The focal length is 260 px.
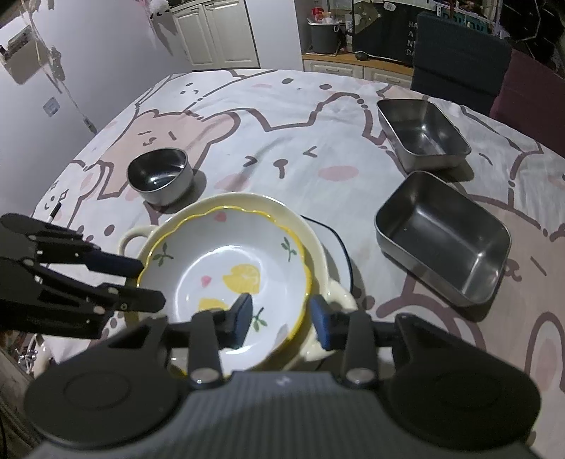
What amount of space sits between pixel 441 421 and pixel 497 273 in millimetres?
225

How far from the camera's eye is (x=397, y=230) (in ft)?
0.878

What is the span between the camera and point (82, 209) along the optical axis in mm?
380

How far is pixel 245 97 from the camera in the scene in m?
0.469

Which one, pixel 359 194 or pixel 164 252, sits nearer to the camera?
pixel 164 252

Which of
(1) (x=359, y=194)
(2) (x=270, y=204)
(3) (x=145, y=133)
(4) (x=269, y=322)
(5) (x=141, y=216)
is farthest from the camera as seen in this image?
(3) (x=145, y=133)

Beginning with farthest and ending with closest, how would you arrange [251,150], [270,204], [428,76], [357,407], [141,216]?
[428,76] → [251,150] → [141,216] → [270,204] → [357,407]

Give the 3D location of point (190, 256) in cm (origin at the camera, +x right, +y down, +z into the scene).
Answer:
(-8.2, 1.4, 22.4)

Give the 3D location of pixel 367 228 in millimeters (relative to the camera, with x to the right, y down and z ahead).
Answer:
(93, -13, 278)

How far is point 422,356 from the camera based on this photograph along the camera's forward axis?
0.194 ft

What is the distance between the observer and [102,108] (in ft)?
2.415

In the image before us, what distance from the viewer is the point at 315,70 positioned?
6.005 ft

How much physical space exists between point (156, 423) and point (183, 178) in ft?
1.037

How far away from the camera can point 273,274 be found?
20.8cm

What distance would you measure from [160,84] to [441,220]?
0.791 meters

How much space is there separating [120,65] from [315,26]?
151.0 cm

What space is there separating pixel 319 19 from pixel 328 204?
202.6 centimetres

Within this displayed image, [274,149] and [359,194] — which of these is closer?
[359,194]

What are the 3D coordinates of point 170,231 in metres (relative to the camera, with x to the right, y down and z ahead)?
(-0.098, -0.007, 0.215)

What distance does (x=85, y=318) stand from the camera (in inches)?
4.33

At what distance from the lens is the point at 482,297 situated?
17.9 centimetres

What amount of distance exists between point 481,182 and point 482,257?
0.130 m

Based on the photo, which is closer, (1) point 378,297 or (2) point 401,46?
(1) point 378,297
